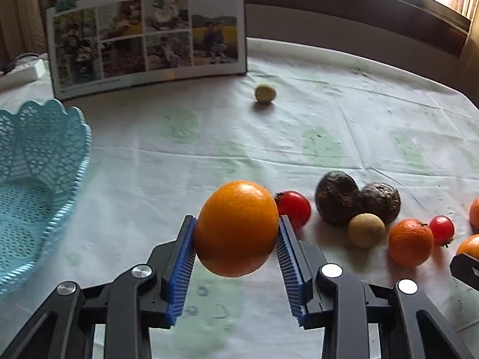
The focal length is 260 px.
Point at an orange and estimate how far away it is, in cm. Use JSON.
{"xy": [238, 219], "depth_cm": 10.7}
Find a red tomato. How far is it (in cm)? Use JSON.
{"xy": [291, 204], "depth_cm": 17.4}
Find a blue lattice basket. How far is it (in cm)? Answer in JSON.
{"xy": [26, 206], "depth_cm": 17.0}
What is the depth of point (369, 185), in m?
0.201
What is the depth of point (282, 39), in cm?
68.3
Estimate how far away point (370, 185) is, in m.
0.198
